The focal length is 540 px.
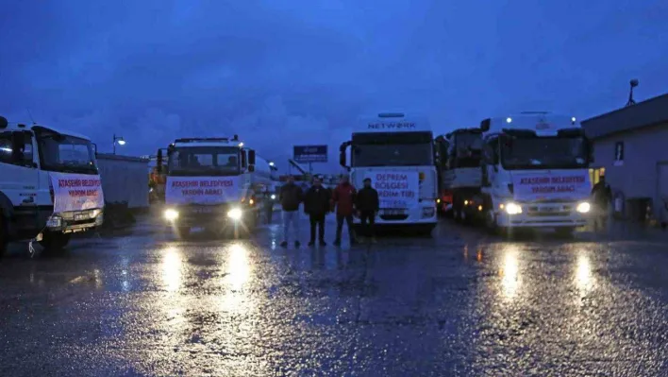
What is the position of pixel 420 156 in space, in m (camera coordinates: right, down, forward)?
(2.40, -0.89, 14.95)

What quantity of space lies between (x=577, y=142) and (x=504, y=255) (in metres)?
5.38

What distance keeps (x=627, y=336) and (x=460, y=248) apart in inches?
279

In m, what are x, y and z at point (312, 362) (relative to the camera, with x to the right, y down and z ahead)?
(-0.20, 1.61, 4.97)

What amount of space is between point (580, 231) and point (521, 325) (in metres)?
12.6

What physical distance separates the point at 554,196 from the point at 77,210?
12.0m

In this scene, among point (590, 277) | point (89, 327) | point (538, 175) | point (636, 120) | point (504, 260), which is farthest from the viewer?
point (636, 120)

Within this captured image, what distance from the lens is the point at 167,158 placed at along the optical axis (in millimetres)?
15703

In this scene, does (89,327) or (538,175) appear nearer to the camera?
(89,327)

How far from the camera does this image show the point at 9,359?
507 cm

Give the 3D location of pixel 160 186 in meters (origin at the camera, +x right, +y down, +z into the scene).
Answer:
(-5.11, -0.06, 15.86)

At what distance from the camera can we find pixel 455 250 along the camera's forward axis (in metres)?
12.4

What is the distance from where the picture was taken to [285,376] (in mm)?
4660

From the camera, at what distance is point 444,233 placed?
54.7 feet

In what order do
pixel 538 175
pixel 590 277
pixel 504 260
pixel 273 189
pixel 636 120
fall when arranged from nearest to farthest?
1. pixel 590 277
2. pixel 504 260
3. pixel 538 175
4. pixel 636 120
5. pixel 273 189

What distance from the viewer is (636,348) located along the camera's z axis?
528 centimetres

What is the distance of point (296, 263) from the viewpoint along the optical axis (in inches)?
420

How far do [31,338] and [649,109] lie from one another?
23416 mm

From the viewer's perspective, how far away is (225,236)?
16172 mm

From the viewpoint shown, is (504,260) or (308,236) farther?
(308,236)

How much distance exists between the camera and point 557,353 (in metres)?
5.15

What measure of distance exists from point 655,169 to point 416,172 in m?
12.9

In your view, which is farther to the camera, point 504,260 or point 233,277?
point 504,260
